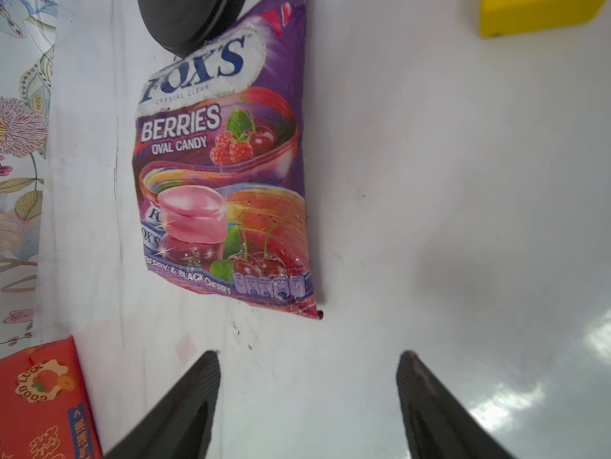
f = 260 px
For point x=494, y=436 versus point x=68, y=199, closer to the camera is point x=494, y=436.
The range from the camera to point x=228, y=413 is 20.6 cm.
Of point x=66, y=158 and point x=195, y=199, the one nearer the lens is point x=195, y=199.
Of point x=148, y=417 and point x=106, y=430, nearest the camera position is point x=148, y=417.
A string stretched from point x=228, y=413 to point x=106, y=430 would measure 31.7 cm.
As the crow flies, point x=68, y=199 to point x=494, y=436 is 49.7 cm.
